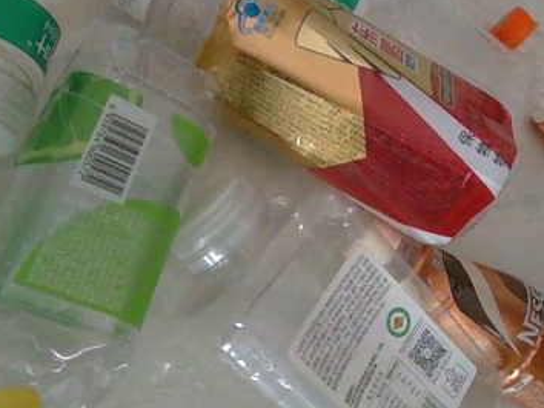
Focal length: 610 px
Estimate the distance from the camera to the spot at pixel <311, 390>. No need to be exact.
9 in
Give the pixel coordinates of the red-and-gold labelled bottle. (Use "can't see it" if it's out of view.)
<352, 102>
